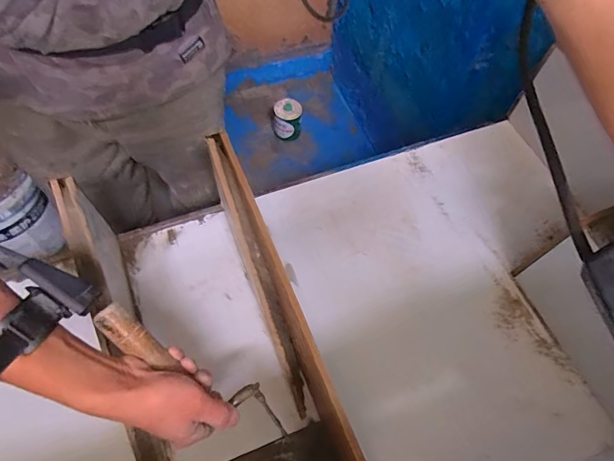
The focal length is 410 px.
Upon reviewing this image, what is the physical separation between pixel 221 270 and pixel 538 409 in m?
0.50

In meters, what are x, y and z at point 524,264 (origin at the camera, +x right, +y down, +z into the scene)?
(0.366, 0.058, 0.698)

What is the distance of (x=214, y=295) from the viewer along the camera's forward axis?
0.63 metres

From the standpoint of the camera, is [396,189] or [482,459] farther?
[396,189]

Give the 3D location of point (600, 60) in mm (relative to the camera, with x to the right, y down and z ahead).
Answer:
(102, -59, 145)

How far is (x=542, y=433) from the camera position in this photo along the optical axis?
556 millimetres

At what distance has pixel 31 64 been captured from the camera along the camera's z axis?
46.4cm

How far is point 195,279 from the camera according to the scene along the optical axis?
0.65m

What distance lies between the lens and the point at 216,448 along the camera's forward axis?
54.2cm

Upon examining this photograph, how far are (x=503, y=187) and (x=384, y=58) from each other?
2.338 feet

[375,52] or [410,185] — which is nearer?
[410,185]

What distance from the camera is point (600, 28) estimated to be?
0.14 meters

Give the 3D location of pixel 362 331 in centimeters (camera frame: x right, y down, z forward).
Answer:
(9.1, 16.5, 66.9)

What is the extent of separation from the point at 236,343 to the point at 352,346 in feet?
0.62

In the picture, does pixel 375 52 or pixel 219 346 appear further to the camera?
pixel 375 52

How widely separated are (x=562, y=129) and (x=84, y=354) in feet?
2.95

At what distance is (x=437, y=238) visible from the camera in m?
0.71

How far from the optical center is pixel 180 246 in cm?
67.4

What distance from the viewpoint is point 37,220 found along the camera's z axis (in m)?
1.16

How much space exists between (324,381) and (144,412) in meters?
0.17

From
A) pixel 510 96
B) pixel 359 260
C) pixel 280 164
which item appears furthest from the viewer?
pixel 280 164

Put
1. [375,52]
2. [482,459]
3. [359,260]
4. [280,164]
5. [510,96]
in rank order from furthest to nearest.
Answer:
[280,164] → [375,52] → [510,96] → [359,260] → [482,459]

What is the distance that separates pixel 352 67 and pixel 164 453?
1401mm
